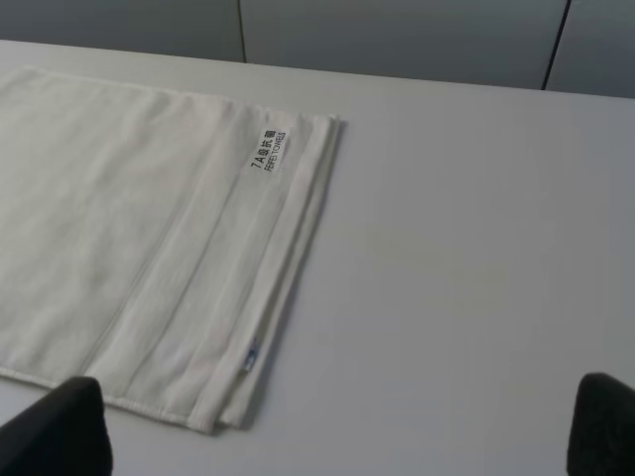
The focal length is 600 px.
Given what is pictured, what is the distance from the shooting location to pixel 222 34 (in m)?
0.762

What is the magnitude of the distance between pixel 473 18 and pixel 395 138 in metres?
0.222

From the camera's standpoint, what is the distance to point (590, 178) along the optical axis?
21.26 inches

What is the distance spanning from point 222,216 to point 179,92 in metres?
0.183

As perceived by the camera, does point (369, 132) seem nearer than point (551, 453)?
No

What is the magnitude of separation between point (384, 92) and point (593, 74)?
27.5 centimetres

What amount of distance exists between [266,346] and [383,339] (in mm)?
83

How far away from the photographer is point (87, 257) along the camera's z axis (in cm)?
47.7

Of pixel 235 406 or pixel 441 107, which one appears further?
pixel 441 107

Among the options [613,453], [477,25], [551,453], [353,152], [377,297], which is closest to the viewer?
[613,453]

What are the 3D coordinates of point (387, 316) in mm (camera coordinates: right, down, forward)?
(50, 57, 444)

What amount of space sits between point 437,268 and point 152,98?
1.109 feet

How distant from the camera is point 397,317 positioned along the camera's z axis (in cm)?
44.3

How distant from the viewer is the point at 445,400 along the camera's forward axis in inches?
15.82

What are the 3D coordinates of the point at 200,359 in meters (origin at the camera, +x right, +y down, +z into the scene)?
(-0.082, 0.082, 0.417)

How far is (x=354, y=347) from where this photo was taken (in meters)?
0.427

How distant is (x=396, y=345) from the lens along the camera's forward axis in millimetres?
429

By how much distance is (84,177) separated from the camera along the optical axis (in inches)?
21.09

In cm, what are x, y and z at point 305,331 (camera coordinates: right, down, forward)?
(-1.0, 6.6, 43.5)

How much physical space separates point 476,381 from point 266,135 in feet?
0.986

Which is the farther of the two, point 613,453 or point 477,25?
point 477,25

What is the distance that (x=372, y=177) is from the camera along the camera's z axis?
54.0 cm

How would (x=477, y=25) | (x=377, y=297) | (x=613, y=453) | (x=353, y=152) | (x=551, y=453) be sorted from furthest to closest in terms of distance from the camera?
(x=477, y=25), (x=353, y=152), (x=377, y=297), (x=551, y=453), (x=613, y=453)
